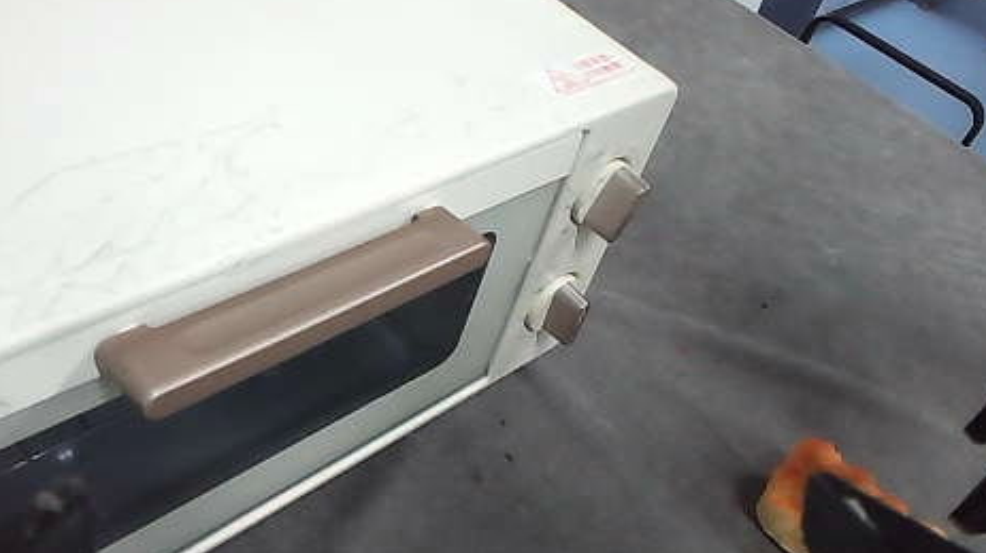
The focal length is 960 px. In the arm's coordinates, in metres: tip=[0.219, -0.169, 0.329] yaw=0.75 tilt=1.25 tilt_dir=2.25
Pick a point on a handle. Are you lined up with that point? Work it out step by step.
Handle: pixel (297, 313)
Where the gripper would land, going straight down: below the image
Error right in the image ≈ -0.031 m
Error up in the image ≈ 0.145 m
Image right, in the arm's axes = (cos(yaw), sin(yaw)) = (cos(0.75), sin(0.75)) = (0.732, 0.682)
Image up, in the arm's axes = (-sin(yaw), cos(yaw)) = (-0.682, 0.732)
Move = error right · image right + error up · image up = -0.031 · (0.732, 0.682) + 0.145 · (-0.682, 0.732) = (-0.122, 0.085) m
New position = tip + move = (0.219, -0.169) + (-0.122, 0.085) = (0.097, -0.084) m
Distance to move = √((-0.122)² + 0.085²) = 0.149 m
Lined up (within 0.02 m)? 0.149 ≥ 0.02, so no
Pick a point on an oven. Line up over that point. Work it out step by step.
Oven: pixel (139, 128)
Where the gripper would land, going straight down: below the image
Error right in the image ≈ -0.091 m
Error up in the image ≈ 0.203 m
Image right, in the arm's axes = (cos(yaw), sin(yaw)) = (cos(0.75), sin(0.75)) = (0.732, 0.682)
Image up, in the arm's axes = (-sin(yaw), cos(yaw)) = (-0.682, 0.732)
Move = error right · image right + error up · image up = -0.091 · (0.732, 0.682) + 0.203 · (-0.682, 0.732) = (-0.205, 0.087) m
New position = tip + move = (0.219, -0.169) + (-0.205, 0.087) = (0.014, -0.082) m
Distance to move = √((-0.205)² + 0.087²) = 0.223 m
Already lined up (within 0.02 m)? 0.223 ≥ 0.02, so no
